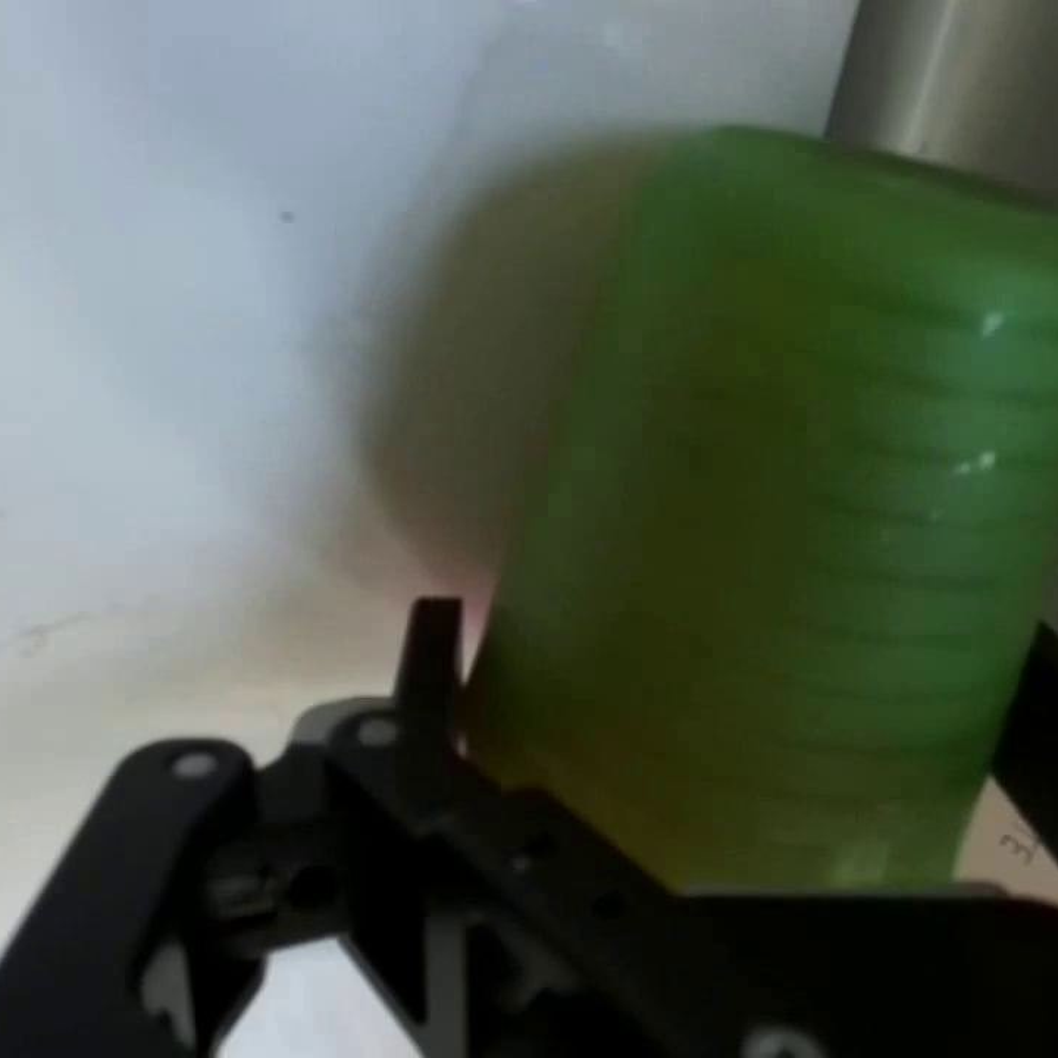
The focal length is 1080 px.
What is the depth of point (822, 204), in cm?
11.5
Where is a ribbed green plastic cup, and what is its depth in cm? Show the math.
Pixel: (778, 570)
Opposite edges: (558, 442), (1040, 606)
Size in the image = √((1040 - 558)² + (606 - 442)²) = 509 px
True size ≈ 6.2 cm
Distance = focal length · true size / size in the image = 1080 · 6.2 / 509 = 13.2 cm
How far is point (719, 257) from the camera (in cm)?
11.9
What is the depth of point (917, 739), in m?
0.128
